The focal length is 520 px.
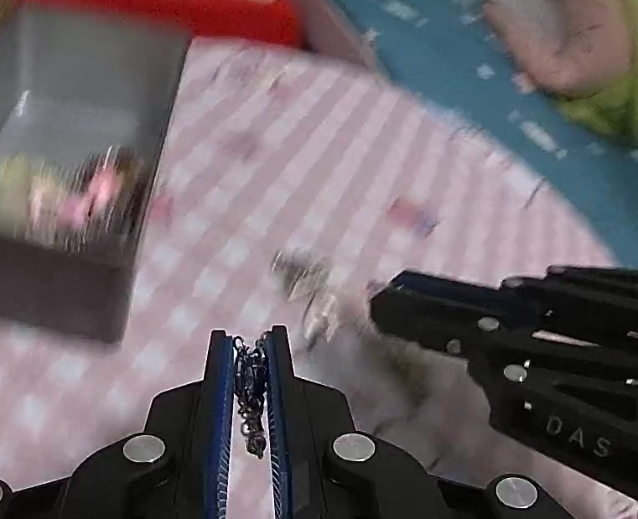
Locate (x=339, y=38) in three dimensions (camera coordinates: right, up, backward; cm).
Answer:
(6.3, 54.4, -120.7)

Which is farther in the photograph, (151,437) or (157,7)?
(157,7)

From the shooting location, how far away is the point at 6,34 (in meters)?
0.196

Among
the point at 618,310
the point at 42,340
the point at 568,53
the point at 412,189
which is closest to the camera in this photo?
the point at 618,310

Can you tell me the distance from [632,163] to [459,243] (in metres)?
1.391

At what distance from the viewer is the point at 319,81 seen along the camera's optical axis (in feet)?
1.230

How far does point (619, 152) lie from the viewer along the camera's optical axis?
136.8 cm

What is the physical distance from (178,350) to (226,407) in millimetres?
122

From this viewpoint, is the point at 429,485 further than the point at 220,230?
No

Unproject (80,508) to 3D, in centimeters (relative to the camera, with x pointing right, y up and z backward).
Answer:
(-3.2, -3.6, -6.1)

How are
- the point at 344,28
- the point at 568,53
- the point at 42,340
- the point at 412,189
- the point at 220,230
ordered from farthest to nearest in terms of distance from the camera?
1. the point at 568,53
2. the point at 344,28
3. the point at 412,189
4. the point at 220,230
5. the point at 42,340

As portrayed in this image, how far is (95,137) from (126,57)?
48mm

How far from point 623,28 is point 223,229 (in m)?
1.458

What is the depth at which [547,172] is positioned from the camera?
106.4 cm

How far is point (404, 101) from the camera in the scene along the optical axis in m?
0.403

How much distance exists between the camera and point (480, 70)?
1.265 metres

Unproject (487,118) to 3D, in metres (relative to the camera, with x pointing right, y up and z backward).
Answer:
(0.388, 0.309, -1.100)

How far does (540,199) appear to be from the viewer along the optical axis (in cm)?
39.7

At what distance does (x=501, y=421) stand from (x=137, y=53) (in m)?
0.234

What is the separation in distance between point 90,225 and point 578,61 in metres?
1.446

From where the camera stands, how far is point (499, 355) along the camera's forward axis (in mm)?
149

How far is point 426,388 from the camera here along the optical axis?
24.5cm

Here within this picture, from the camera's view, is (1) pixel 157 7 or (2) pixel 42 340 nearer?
(2) pixel 42 340
